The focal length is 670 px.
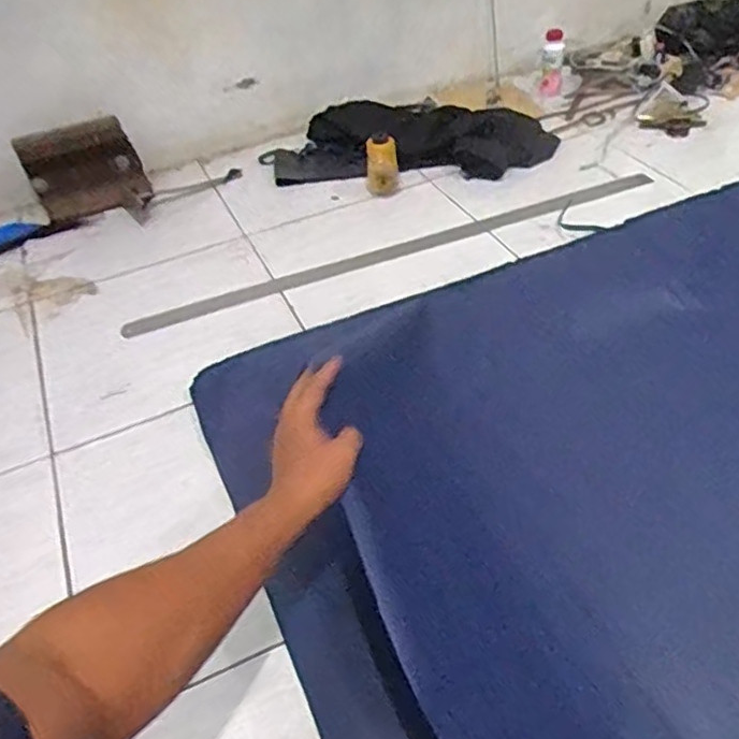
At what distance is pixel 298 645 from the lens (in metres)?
0.673

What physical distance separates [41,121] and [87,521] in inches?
33.85

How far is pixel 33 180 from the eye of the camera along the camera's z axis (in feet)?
4.392

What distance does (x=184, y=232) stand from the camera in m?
1.290

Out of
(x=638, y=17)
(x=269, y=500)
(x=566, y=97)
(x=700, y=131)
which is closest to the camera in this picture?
(x=269, y=500)

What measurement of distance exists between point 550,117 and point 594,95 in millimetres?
137

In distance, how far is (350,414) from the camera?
0.636 metres

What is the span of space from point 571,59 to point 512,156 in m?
0.482

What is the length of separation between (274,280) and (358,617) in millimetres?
655

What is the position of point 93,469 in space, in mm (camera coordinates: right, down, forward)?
(-364, 133, 893)

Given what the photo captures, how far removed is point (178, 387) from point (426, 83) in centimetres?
110.5

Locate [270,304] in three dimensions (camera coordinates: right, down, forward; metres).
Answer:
(-0.166, -0.108, 1.132)

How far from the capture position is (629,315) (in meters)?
0.939

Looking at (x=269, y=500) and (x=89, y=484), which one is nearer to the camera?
(x=269, y=500)

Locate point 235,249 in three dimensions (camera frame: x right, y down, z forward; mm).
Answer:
(-245, -219, 1244)

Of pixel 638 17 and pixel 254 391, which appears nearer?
pixel 254 391

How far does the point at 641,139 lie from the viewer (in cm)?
143.0

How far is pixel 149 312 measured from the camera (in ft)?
3.717

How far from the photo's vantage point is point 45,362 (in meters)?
1.040

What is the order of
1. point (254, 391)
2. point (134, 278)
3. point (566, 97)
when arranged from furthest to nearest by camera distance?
point (566, 97), point (134, 278), point (254, 391)

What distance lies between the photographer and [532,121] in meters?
1.530

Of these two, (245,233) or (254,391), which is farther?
(245,233)

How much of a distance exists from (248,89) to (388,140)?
0.411 m
